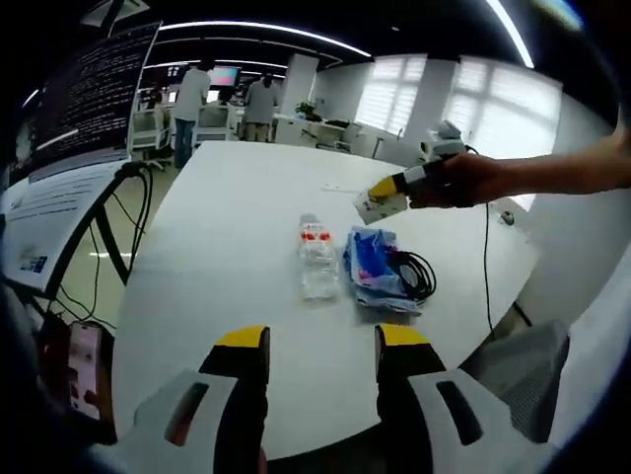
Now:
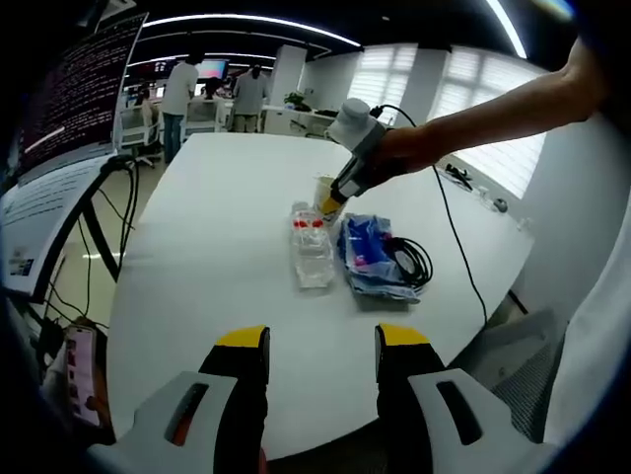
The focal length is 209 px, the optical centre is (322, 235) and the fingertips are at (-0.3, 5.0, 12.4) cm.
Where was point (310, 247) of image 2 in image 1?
[317, 259]
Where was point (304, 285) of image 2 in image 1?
[309, 296]
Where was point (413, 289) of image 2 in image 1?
[416, 302]
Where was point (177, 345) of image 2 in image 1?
[182, 345]
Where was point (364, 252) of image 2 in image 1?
[369, 265]
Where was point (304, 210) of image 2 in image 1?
[312, 223]
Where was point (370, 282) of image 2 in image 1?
[373, 295]
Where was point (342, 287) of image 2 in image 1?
[346, 299]
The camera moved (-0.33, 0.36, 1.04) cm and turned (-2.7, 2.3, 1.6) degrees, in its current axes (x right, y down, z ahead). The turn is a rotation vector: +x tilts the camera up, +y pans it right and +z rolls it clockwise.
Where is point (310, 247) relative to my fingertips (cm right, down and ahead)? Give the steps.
Same point in image 1: (317, 259)
Lens distortion: small
Corrected for the turn = (317, 259) rotated by (2.7, -2.3, -1.6) degrees = (309, 249)
Parallax in y = 249 - 247 = 2 px, too small to triangulate
Depth by eye ≈ 29.9 cm
Right of the camera = (x - centre x) * depth / focal length = (310 - 322) * 29.9 / 209 = -1.7 cm
Down from the camera = (y - centre y) * depth / focal length = (247 - 235) * 29.9 / 209 = 1.7 cm
Offset = (right, down, depth) - fingertips = (-1.7, 1.7, 29.9) - (-0.3, 5.0, 12.4) = (-1.4, -3.3, 17.5) cm
Between the fingers? no
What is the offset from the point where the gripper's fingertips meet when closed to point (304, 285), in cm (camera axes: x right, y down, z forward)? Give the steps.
Same point in image 1: (309, 296)
Lens distortion: small
Corrected for the turn = (309, 296) rotated by (2.7, -2.3, -1.6) degrees = (302, 286)
Parallax in x = 302 - 304 = -2 px, too small to triangulate
Depth by eye ≈ 28.4 cm
Right of the camera ≈ -2.5 cm
Down from the camera ≈ 7.0 cm
Offset = (right, down, depth) - fingertips = (-2.5, 7.0, 28.4) - (-0.3, 5.0, 12.4) = (-2.2, 2.0, 16.0) cm
Between the fingers? no
